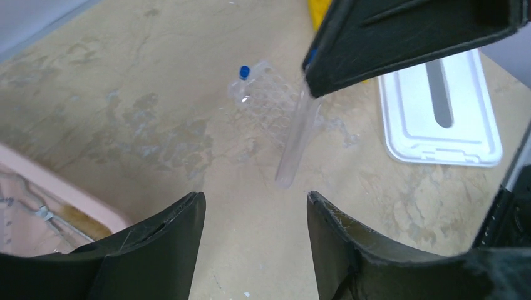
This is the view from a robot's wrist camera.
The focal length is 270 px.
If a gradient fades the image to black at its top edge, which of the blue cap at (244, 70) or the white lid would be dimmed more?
the blue cap
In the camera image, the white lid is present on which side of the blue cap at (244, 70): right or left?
right
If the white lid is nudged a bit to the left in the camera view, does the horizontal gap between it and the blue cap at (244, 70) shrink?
yes
